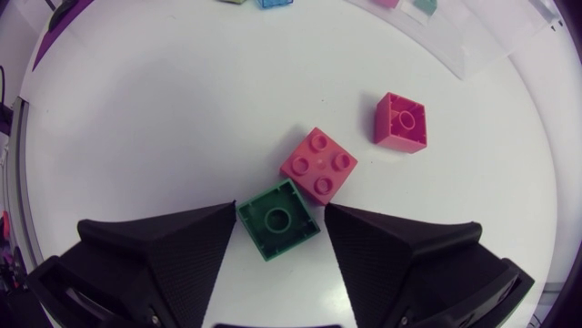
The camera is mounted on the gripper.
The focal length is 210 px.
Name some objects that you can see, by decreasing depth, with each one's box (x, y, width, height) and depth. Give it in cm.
1. pink toy block: [375, 93, 52, 60], 11.7 cm
2. pink toy block: [280, 128, 77, 77], 11.0 cm

